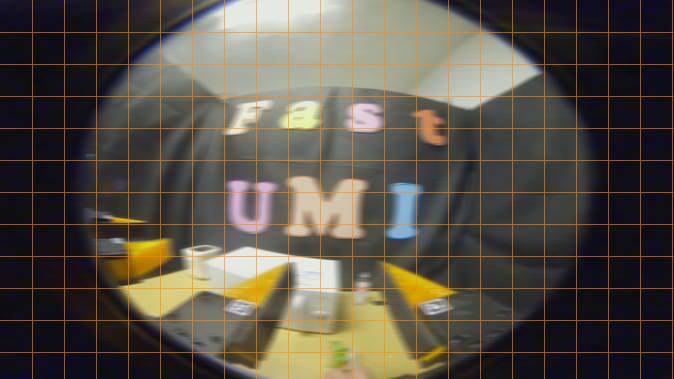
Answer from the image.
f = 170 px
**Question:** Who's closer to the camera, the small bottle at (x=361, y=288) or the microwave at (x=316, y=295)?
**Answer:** the microwave

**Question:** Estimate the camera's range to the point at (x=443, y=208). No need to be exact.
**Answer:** 78 cm

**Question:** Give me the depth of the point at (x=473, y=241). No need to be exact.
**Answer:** 67 cm

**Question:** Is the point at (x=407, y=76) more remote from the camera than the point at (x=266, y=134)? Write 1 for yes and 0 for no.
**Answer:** 1

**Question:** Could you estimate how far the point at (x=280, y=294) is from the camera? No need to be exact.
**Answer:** 10 cm

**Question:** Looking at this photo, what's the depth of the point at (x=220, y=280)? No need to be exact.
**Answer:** 37 cm

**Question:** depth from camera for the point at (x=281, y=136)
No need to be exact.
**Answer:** 86 cm

